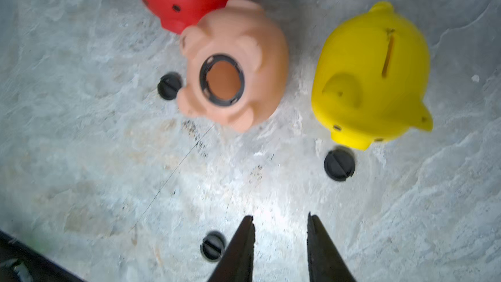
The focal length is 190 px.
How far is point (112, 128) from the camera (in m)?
0.301
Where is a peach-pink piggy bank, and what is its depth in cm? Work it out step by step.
Position in the image: (233, 48)
Edge pixels: (187, 63), (287, 67)
Span in pixels = sqrt((287 - 187)^2 + (67 - 63)^2) = 100 px
Physical span: about 9.3 cm
Depth = focal length * physical span / span in pixels = 190 * 9.3 / 100 = 17.7 cm
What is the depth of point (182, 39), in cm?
17.3
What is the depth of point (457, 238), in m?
0.232
